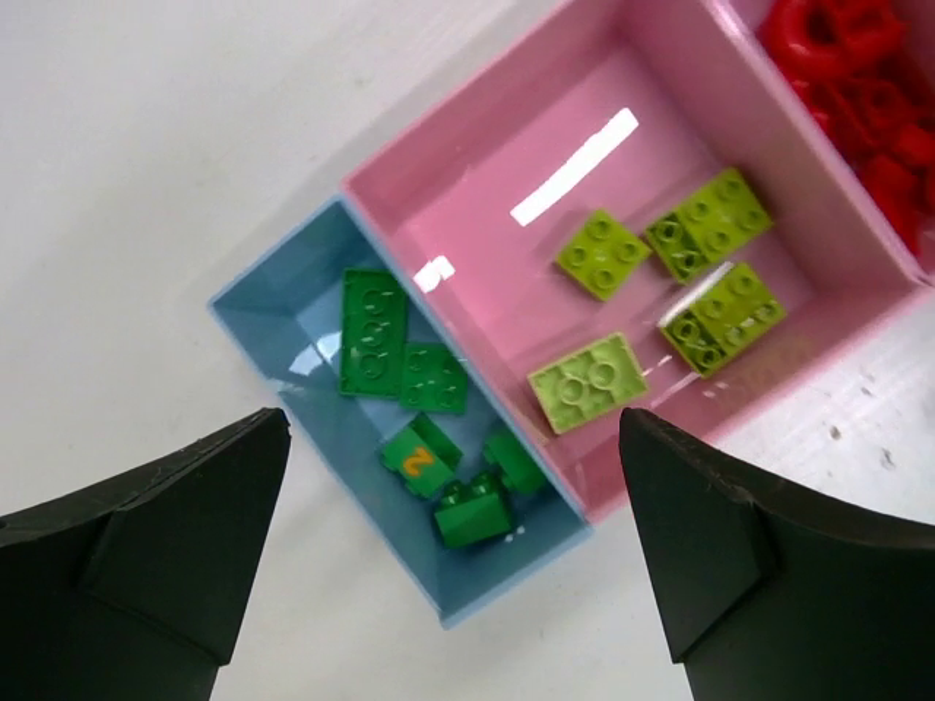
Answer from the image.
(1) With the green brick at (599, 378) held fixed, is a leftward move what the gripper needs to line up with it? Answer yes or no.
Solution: No.
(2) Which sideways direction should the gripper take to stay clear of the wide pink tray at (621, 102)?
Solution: Left.
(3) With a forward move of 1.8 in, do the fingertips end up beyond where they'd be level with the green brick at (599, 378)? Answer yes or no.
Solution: No.
